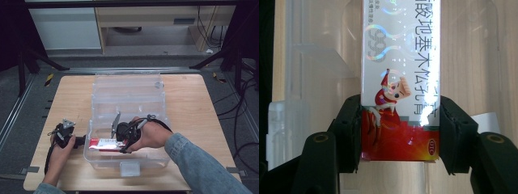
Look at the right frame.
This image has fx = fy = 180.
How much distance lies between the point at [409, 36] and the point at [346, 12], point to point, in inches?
5.3 in.
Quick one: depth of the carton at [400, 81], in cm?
8.9 cm.
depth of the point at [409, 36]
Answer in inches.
3.5 in.
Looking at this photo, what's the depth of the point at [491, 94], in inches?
7.7 in.
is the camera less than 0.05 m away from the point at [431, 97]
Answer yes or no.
No.
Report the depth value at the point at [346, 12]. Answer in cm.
19.4 cm.
